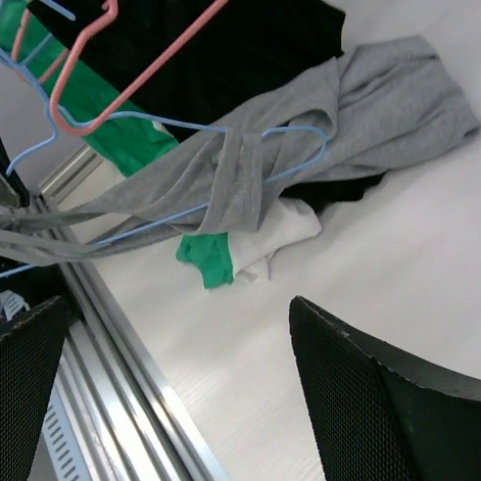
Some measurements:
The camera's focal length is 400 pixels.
Input: How far does the black garment at pixel (257,45) sit to either side of the jaws? Measure in mm.
Output: 86 mm right.
Input: Am I, at my fingertips, closer than 600 mm to the thin white garment at pixel (291,222)?
Output: Yes.
Input: Are the gripper fingertips closer than 570 mm to the grey garment at pixel (388,107)?
Output: Yes.
Input: Relative to the gripper, how far over to the left or right is the green garment at pixel (130,142)? Measure in mm.
Output: 72 mm left.
